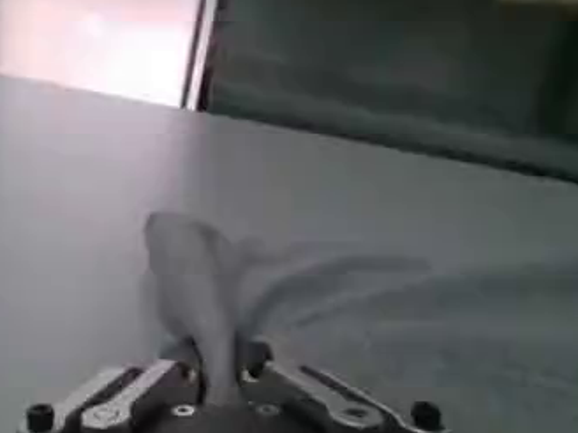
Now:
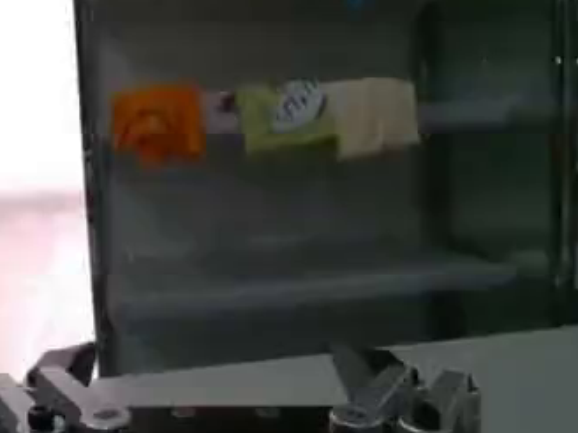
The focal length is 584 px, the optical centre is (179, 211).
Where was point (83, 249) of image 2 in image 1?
[180, 34]
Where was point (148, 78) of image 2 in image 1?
out of view
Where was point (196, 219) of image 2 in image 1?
[306, 31]
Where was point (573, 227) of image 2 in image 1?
out of view
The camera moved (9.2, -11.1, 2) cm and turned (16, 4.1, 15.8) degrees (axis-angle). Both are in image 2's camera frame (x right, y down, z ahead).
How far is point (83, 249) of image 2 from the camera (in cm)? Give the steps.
In image 1: (180, 34)
Lens distortion: small
Corrected for the turn = (180, 34) rotated by (-16, -4.1, -15.8) degrees = (115, 212)
Disparity in y = 212 - 249 = -37 px
Pixels from centre = 212 - 211 = 1 px
Depth = (focal length * move down - pixels from centre * move ahead) / disparity = (584 * (-11.1) - 1 * 2) / (-37) = (-6482.4 - 2) / (-37) = -6484.4 / (-37) = 175.3 cm
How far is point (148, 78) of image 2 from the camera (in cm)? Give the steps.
In image 1: out of view, so can't triangulate
Depth ≈ 152.8 cm
